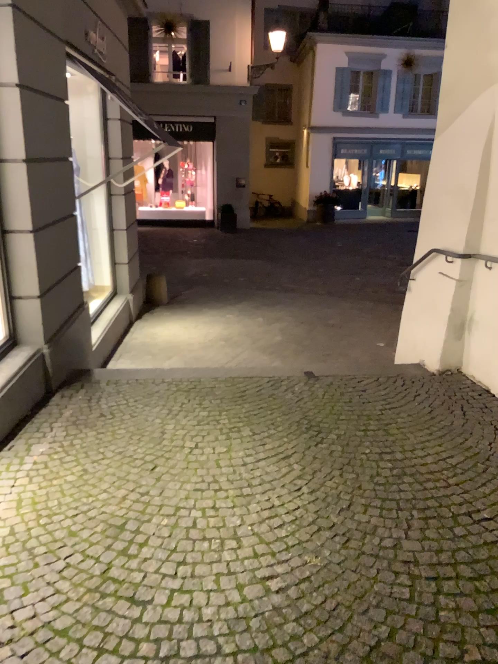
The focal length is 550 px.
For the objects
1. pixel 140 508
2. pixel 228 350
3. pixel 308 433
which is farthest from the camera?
pixel 228 350

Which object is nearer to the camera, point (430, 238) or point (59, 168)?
point (59, 168)

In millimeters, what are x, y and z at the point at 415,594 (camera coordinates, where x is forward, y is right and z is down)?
(1822, 552, 890)

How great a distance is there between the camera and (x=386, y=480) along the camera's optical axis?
100 inches

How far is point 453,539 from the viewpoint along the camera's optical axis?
2109 mm

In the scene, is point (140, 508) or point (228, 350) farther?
point (228, 350)

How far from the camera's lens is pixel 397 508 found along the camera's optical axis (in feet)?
7.61

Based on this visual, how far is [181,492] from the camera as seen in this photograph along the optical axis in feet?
7.86

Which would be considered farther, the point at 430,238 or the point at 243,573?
the point at 430,238

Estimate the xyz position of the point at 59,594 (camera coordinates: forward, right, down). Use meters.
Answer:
(1.75, -0.60, 0.85)

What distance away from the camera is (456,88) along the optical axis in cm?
385

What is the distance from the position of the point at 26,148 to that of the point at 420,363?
10.4 ft

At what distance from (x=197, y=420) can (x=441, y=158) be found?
2.56m

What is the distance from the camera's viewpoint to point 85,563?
190cm

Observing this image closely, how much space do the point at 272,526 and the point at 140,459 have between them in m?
0.82

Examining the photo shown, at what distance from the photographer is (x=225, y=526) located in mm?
2158

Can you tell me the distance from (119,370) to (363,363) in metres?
1.85

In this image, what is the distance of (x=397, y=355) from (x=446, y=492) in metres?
2.11

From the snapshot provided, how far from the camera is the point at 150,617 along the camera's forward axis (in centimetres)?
167

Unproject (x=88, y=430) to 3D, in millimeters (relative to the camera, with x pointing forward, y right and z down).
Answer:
(2996, -868, 575)

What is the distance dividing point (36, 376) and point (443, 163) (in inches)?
123

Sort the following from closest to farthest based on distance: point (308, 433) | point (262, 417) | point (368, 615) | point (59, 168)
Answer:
1. point (368, 615)
2. point (308, 433)
3. point (262, 417)
4. point (59, 168)

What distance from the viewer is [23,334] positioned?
3.42 metres
